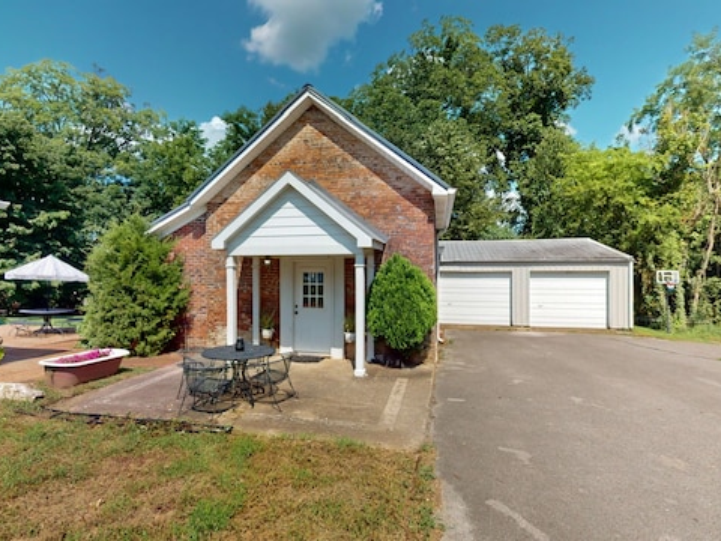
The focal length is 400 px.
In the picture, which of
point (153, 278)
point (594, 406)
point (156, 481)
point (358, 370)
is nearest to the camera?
point (156, 481)

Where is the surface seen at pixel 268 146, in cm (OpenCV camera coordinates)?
(-251, -334, 1051)

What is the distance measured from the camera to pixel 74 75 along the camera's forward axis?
102 ft

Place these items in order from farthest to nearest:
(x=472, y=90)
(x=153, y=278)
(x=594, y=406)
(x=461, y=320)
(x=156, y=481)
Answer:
(x=472, y=90) > (x=461, y=320) > (x=153, y=278) > (x=594, y=406) > (x=156, y=481)

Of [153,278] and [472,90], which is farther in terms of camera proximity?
[472,90]

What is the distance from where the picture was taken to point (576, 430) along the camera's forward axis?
5628 millimetres

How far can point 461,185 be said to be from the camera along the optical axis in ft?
81.8

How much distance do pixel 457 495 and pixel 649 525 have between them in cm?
153

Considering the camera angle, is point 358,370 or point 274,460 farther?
point 358,370

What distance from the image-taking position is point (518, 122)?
102ft

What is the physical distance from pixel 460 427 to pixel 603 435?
1.85 meters

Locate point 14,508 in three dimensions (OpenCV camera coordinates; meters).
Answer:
(-2.98, 2.05, 3.24)

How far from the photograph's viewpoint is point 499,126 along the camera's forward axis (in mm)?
31518

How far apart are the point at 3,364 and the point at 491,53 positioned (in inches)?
1426

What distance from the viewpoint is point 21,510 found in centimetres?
322

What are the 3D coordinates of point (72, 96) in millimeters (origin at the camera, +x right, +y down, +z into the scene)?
(-23534, -14184, 30976)

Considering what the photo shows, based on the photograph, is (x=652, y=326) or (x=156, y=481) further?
(x=652, y=326)

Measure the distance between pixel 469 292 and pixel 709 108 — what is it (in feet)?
49.6

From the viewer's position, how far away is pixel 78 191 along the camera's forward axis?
21333mm

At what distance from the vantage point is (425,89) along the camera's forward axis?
104 ft

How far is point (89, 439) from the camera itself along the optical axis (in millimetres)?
4606

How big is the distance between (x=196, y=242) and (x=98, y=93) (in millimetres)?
30660

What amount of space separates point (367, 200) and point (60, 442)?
24.4 feet
